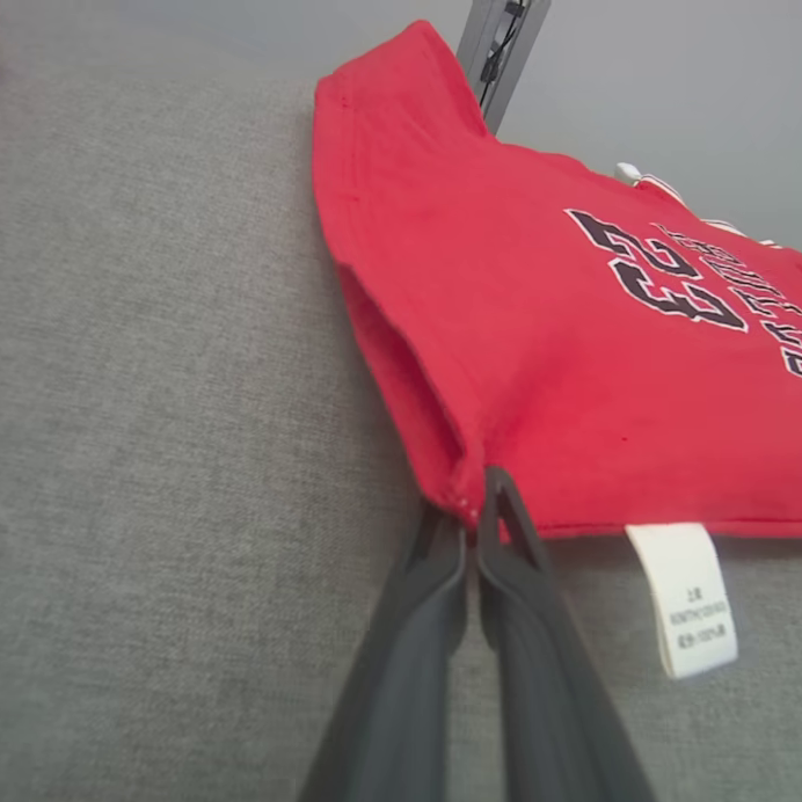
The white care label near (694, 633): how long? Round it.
1in

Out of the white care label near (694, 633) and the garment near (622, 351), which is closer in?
The white care label

